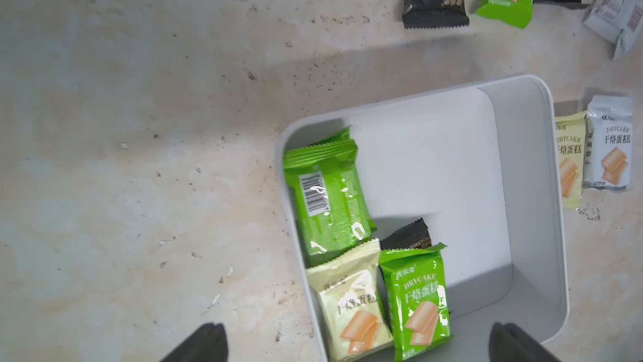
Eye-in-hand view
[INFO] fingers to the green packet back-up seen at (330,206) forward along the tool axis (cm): 9
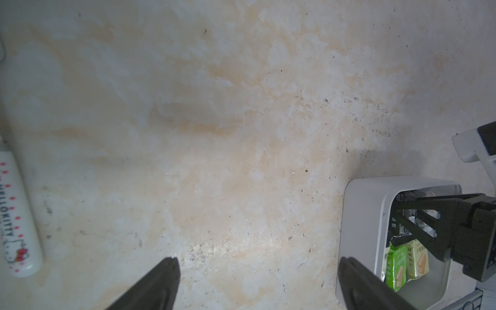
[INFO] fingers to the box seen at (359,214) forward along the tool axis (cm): 11
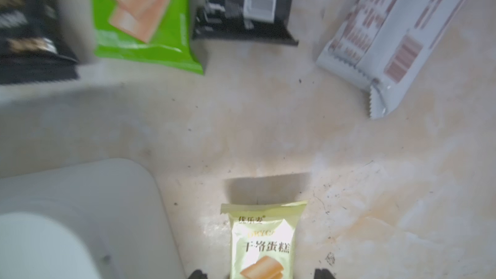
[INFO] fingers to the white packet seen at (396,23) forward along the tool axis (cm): 6
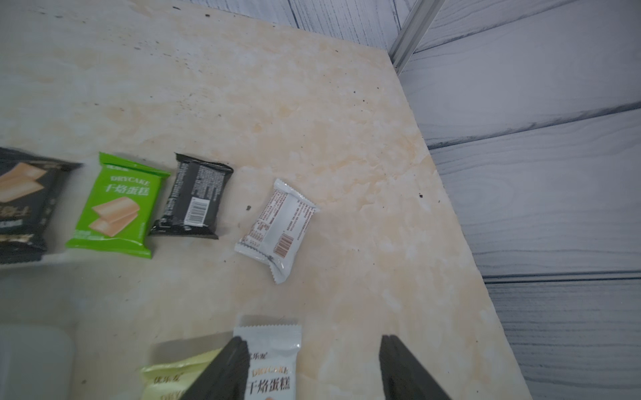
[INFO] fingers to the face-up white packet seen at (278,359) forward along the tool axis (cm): 4
